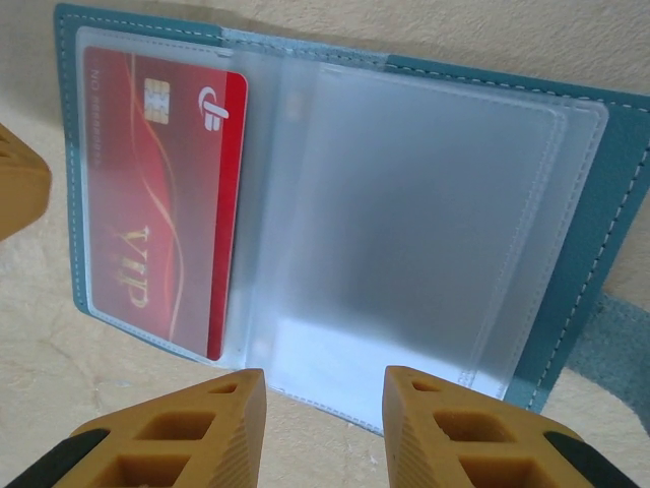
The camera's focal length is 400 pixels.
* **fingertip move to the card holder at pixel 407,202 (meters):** right: 0.021, up: 0.035, forward: 0.028
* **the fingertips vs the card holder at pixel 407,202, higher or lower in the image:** lower
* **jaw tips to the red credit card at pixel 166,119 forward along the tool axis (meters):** 0.043
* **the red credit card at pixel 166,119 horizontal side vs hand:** left
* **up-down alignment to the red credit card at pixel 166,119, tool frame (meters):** up: 0.053
